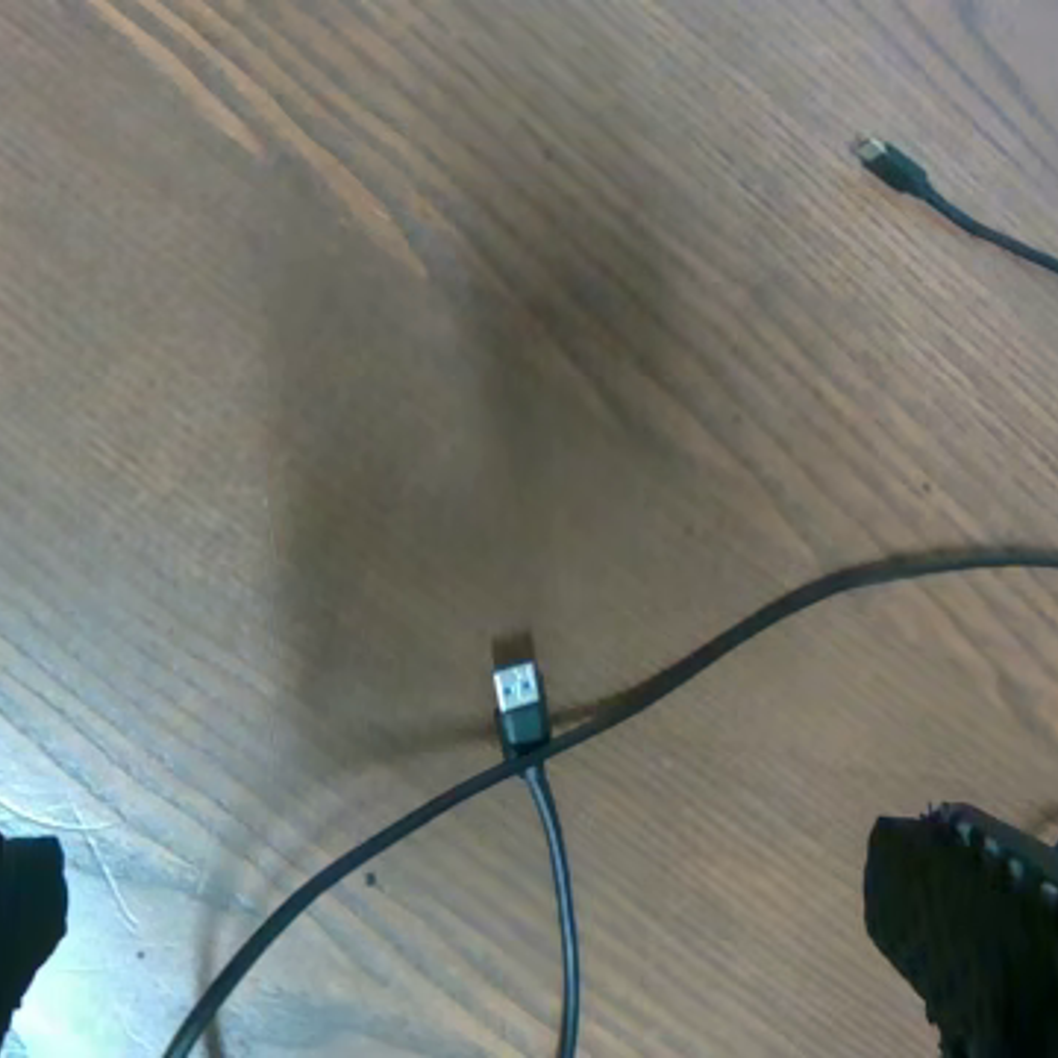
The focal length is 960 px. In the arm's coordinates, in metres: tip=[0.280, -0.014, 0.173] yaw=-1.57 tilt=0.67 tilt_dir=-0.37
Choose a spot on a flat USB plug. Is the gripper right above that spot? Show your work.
Flat USB plug: at (518, 700)
Spot straight below the gripper: (279, 752)
Error right in the image ≈ 0.070 m
Error up in the image ≈ 0.015 m
Image right, in the arm's axes = (cos(yaw), sin(yaw)) = (cos(-1.57), sin(-1.57)) = (0.001, -1.000)
Image up, in the arm's axes = (-sin(yaw), cos(yaw)) = (1.000, 0.001)
Move = error right × image right + error up × image up = 0.070 × (0.001, -1.000) + 0.015 × (1.000, 0.001) = (0.015, -0.070) m
Goal = tip + move = (0.280, -0.014) + (0.015, -0.070) = (0.295, -0.084) m
Distance to move = √(0.015² + (-0.070)²) = 0.072 m
Lined up (within 0.02 m)? 0.072 ≥ 0.02, so no
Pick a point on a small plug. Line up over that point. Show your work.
Small plug: at (883, 157)
Spot straight below the gripper: (279, 752)
Error right in the image ≈ 0.211 m
Error up in the image ≈ 0.212 m
Image right, in the arm's axes = (cos(yaw), sin(yaw)) = (cos(-1.57), sin(-1.57)) = (0.001, -1.000)
Image up, in the arm's axes = (-sin(yaw), cos(yaw)) = (1.000, 0.001)
Move = error right × image right + error up × image up = 0.211 × (0.001, -1.000) + 0.212 × (1.000, 0.001) = (0.212, -0.211) m
Goal = tip + move = (0.280, -0.014) + (0.212, -0.211) = (0.492, -0.225) m
Distance to move = √(0.212² + (-0.211)²) = 0.299 m
Lined up to begin with (within 0.02 m)? 0.299 ≥ 0.02, so no
